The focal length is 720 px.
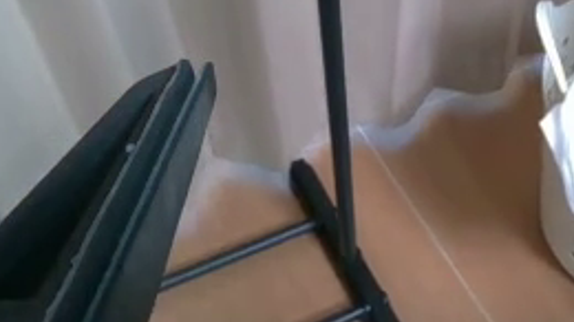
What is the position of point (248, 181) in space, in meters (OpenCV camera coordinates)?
(-0.057, 0.032, 1.211)

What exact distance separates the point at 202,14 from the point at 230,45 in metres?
0.057

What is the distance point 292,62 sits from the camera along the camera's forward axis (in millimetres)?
1038

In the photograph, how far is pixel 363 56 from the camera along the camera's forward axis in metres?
1.107

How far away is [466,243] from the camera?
1076mm

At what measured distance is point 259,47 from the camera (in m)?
0.986

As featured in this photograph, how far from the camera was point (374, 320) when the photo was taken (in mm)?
983

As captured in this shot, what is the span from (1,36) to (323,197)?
49.6 cm

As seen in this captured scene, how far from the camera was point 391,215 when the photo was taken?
112.9cm

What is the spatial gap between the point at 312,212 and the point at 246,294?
0.159 metres

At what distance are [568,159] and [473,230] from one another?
378 millimetres

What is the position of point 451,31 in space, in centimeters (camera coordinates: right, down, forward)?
(27.1, -21.4, 115.8)

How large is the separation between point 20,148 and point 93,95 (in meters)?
0.108

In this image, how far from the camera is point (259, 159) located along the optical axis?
1174mm

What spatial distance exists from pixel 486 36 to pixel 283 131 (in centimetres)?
37.0

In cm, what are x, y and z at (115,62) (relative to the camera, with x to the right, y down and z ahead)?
(-19.9, -12.0, 90.7)

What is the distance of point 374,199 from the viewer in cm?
115.4

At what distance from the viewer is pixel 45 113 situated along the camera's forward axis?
3.197ft
